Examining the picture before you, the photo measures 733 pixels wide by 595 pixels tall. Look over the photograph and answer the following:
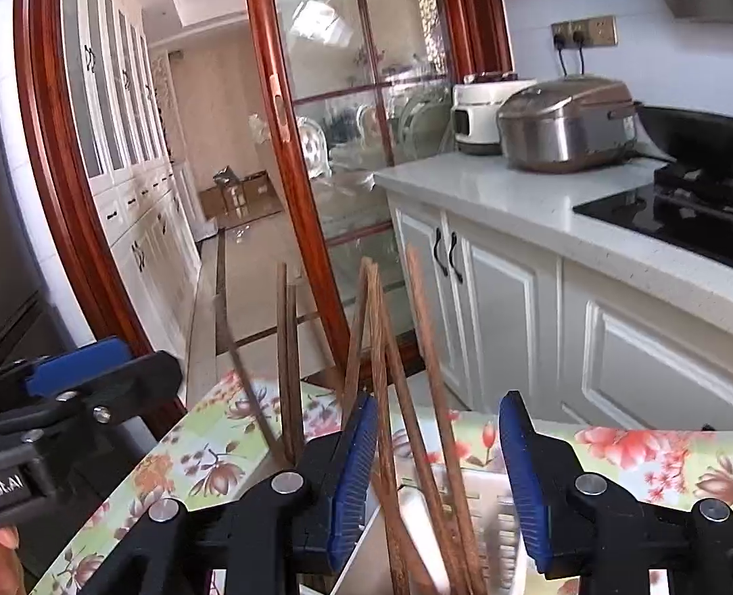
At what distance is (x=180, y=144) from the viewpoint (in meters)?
4.827

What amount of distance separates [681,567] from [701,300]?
0.417m

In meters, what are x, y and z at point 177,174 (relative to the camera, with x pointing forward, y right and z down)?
(4.151, -2.130, -1.334)

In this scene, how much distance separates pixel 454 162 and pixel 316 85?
1.770 ft

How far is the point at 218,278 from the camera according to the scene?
3.246 metres

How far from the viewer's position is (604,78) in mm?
771

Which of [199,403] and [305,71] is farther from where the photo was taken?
[305,71]

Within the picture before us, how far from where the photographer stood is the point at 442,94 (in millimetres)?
1419

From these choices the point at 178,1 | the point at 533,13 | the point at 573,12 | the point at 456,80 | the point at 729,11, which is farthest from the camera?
the point at 178,1

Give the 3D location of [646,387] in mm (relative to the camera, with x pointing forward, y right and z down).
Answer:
(496, 401, 132)

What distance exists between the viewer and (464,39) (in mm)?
1271

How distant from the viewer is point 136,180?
6.532 feet

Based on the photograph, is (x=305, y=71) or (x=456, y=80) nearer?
(x=305, y=71)

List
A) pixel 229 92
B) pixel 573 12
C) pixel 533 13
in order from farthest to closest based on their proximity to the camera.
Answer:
pixel 229 92 > pixel 533 13 > pixel 573 12

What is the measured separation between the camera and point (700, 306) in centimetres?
34.3

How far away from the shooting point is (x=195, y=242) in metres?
4.327

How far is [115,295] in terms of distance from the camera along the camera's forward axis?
1.243 m

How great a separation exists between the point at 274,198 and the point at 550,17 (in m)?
4.764

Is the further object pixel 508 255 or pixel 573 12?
pixel 573 12

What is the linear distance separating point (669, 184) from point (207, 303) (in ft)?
9.304

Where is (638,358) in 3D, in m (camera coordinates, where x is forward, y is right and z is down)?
(0.498, 0.383, 0.088)

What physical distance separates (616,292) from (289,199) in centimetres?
107.8

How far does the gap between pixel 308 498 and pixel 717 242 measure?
1.897ft
